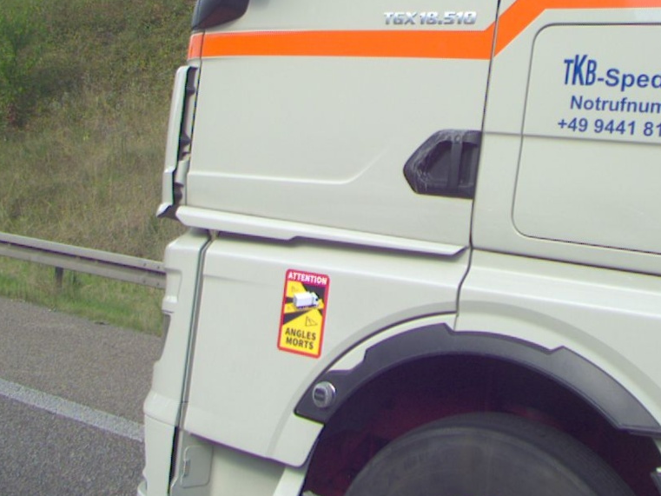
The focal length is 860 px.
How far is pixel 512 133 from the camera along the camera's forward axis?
93.5 inches

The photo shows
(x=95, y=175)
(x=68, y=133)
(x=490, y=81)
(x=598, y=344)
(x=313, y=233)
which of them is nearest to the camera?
(x=598, y=344)

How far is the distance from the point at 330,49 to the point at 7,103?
68.5ft

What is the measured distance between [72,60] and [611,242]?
24.2m

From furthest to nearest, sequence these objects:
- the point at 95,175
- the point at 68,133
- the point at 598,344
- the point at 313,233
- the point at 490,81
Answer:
the point at 68,133 > the point at 95,175 > the point at 313,233 > the point at 490,81 > the point at 598,344

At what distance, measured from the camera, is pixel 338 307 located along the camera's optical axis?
2.60 meters

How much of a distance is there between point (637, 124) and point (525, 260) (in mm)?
462

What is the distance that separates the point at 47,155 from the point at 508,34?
18.7 metres

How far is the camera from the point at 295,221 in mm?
2756

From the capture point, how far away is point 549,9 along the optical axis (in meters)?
2.33

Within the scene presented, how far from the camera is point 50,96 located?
74.9ft

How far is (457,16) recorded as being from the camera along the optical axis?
8.13 ft

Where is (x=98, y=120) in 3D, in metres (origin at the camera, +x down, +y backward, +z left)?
(-3.09, -21.50, 5.82)

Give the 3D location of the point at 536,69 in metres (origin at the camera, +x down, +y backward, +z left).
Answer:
(-0.47, -2.34, -0.57)

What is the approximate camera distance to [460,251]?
246 centimetres

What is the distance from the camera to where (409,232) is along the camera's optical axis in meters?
2.54

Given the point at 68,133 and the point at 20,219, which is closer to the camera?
the point at 20,219

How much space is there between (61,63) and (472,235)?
2408cm

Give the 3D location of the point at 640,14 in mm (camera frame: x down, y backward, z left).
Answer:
(-583, -2200, -806)

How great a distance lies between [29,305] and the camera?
10.9 m

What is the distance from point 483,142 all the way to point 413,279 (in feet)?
1.42

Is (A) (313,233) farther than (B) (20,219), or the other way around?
(B) (20,219)

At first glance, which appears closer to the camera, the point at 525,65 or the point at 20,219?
the point at 525,65
